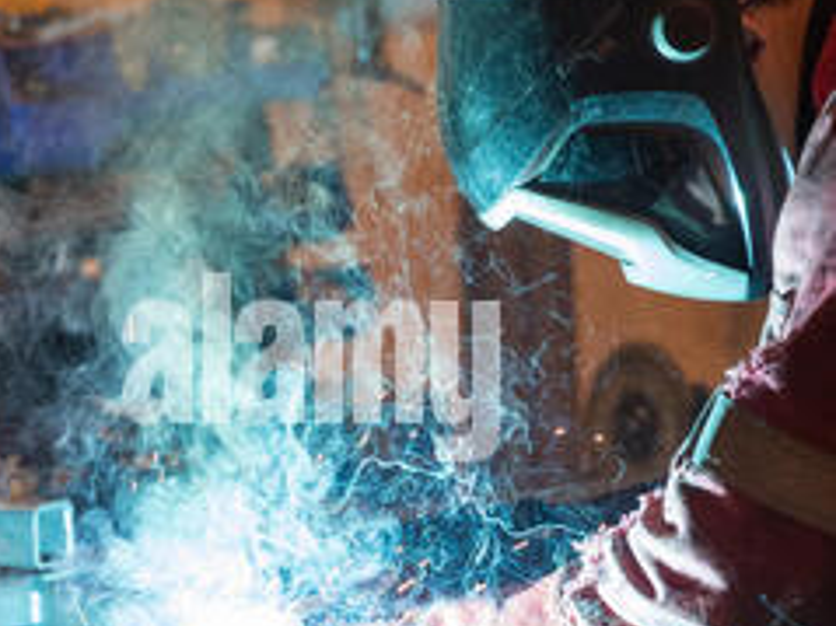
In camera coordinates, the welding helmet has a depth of 1.8 m.
